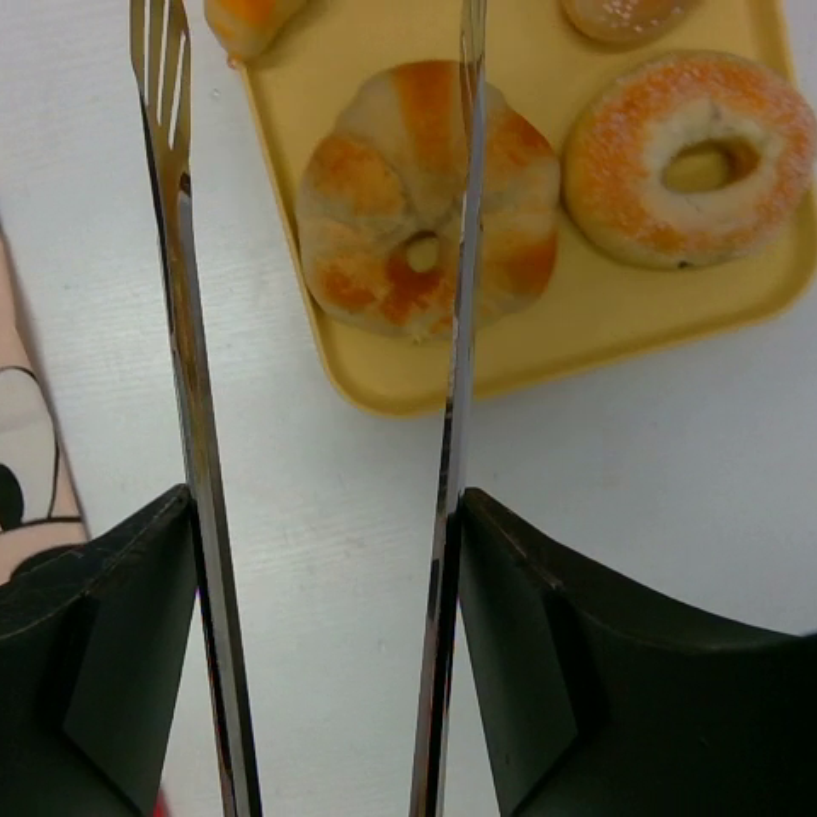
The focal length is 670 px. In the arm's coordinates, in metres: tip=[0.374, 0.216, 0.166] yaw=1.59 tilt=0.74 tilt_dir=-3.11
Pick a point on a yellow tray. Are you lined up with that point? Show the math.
Yellow tray: pixel (605, 310)
Going straight down, the gripper lands at: (335, 412)
Offset right in the picture ≈ 0.119 m
Offset up in the picture ≈ 0.045 m
Picture right, in the arm's axes = (cos(yaw), sin(yaw)) = (cos(1.59), sin(1.59)) = (-0.019, 1.000)
Picture up, in the arm's axes = (-sin(yaw), cos(yaw)) = (-1.000, -0.019)
Move = offset right * picture right + offset up * picture up = 0.119 * (-0.019, 1.000) + 0.045 * (-1.000, -0.019) = (-0.047, 0.118) m
New position = tip + move = (0.374, 0.216) + (-0.047, 0.118) = (0.327, 0.334) m
Distance to move = sqrt((-0.047)^2 + 0.118^2) = 0.127 m
Lined up (within 0.02 m)? 0.127 >= 0.02, so no
